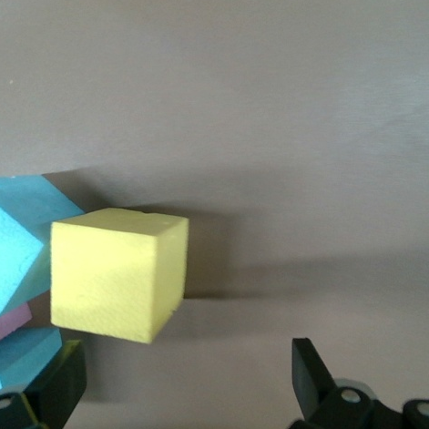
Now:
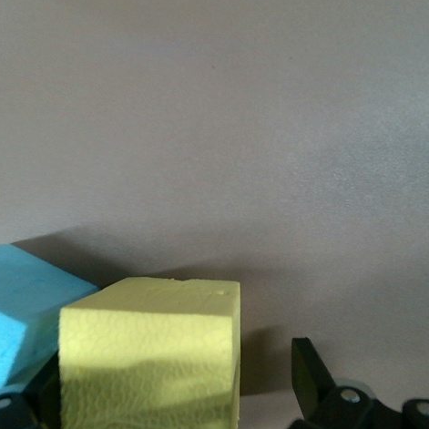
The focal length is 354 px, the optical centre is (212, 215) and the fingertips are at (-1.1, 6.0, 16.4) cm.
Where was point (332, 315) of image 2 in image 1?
[275, 252]
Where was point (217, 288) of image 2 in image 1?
[166, 220]
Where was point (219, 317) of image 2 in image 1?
[149, 236]
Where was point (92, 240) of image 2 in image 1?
[99, 179]
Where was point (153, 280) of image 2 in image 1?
[125, 211]
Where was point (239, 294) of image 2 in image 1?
[184, 226]
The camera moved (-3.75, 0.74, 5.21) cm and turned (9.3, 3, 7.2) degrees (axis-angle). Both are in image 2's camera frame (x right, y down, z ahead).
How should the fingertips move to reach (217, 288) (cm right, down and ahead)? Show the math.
Match in image 1: (166, 220)
Lens distortion: small
Without the rotation = (166, 220) rotated by (-9.3, -3, -7.2) degrees = (151, 285)
Disparity in x = 151 - 217 = -66 px
Pixels from centre = 151 - 212 = -61 px
Depth = (focal length * move right - pixels from centre * move ahead) / disparity = (354 * (-3.75) - (-61) * 5.21) / (-66) = (-1327.5 - (-317.81)) / (-66) = -1009.69 / (-66) = 15.3 cm
Right of the camera = (x - centre x) * depth / focal length = (217 - 212) * 15.3 / 354 = 0.2 cm
Down from the camera = (y - centre y) * depth / focal length = (288 - 215) * 15.3 / 354 = 3.2 cm
Offset = (right, down, depth) - fingertips = (0.2, 3.2, 15.3) - (-1.1, 6.0, 16.4) = (1.3, -2.8, -1.1) cm
If I closed now, would that point be between the fingertips? no
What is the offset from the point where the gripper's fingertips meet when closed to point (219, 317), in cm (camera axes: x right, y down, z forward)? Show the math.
Match in image 1: (149, 236)
Lens distortion: small
Without the rotation = (149, 236) rotated by (-9.3, -3, -7.2) degrees = (135, 304)
Disparity in x = 135 - 219 = -84 px
Pixels from centre = 135 - 212 = -77 px
Depth = (focal length * move right - pixels from centre * move ahead) / disparity = (354 * (-3.75) - (-77) * 5.21) / (-84) = (-1327.5 - (-401.17)) / (-84) = -926.33 / (-84) = 11.0 cm
Right of the camera = (x - centre x) * depth / focal length = (219 - 212) * 11.0 / 354 = 0.2 cm
Down from the camera = (y - centre y) * depth / focal length = (317 - 215) * 11.0 / 354 = 3.2 cm
Offset = (right, down, depth) - fingertips = (0.2, 3.2, 11.0) - (-1.1, 6.0, 16.4) = (1.3, -2.8, -5.4) cm
If I closed now, would that point be between the fingertips? no
